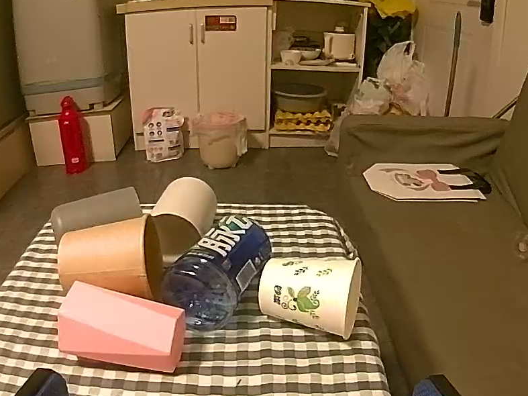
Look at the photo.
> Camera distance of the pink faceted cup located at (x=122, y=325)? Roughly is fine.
0.31 meters.
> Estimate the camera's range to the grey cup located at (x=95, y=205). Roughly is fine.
0.44 meters.
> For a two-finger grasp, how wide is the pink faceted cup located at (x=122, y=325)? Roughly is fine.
0.06 meters.
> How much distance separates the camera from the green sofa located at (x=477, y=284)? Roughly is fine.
0.73 meters.
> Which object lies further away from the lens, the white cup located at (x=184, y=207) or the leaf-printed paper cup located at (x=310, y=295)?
The white cup.
